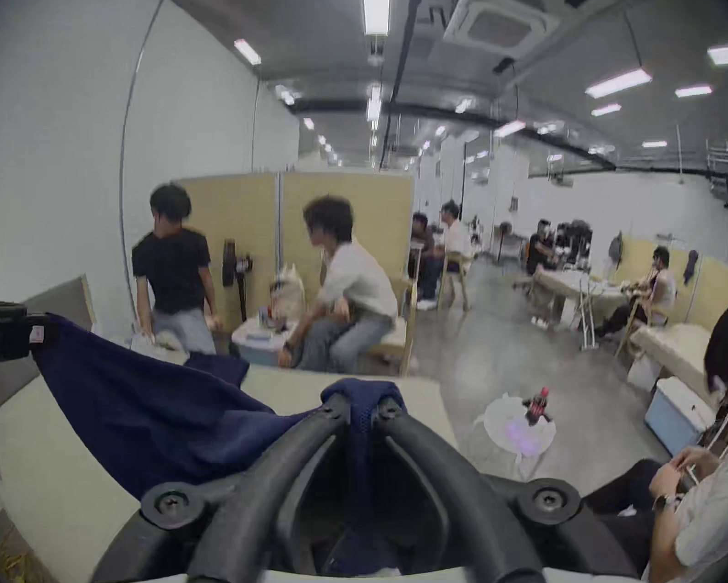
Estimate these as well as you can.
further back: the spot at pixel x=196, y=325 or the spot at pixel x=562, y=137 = The spot at pixel x=562, y=137
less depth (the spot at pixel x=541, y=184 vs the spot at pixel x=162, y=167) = The spot at pixel x=162, y=167
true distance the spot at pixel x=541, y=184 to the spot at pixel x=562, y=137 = 177cm
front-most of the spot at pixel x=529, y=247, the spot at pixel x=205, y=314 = The spot at pixel x=205, y=314
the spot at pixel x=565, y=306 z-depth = 272cm
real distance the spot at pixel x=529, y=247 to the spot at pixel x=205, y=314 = 459cm
